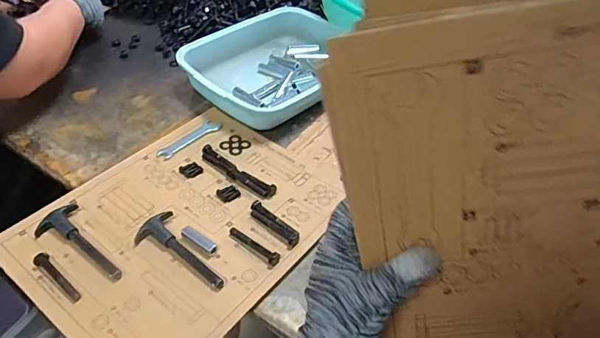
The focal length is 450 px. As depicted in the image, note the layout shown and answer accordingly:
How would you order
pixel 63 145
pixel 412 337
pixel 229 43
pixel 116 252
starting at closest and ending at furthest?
pixel 412 337
pixel 116 252
pixel 63 145
pixel 229 43

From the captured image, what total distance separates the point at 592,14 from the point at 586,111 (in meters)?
0.050

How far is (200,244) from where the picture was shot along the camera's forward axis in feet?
1.822

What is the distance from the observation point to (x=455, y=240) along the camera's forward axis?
0.275m

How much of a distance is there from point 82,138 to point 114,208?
0.567 ft

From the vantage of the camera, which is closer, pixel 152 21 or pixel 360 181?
pixel 360 181

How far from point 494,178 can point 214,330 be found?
0.351 m

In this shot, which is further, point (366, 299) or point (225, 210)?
point (225, 210)

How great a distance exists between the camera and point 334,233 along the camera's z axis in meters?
0.306

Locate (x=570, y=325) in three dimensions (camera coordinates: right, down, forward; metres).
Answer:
(0.186, 0.107, 0.311)

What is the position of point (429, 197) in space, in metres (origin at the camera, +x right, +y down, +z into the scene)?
(0.073, 0.016, 0.256)

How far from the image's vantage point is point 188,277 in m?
0.526

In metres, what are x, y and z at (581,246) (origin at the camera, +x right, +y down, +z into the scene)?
(0.170, 0.046, 0.273)

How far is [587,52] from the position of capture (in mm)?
206

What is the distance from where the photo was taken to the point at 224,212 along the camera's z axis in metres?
0.605

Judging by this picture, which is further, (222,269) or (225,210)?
(225,210)

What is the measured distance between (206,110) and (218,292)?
1.157ft

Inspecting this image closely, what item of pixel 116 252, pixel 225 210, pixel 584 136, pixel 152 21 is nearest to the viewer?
pixel 584 136

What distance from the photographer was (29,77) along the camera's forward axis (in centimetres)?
68.4

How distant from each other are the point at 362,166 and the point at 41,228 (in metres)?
0.480

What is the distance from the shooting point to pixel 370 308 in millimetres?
277

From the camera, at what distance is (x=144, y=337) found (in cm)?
47.4

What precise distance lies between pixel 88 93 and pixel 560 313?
2.501 ft
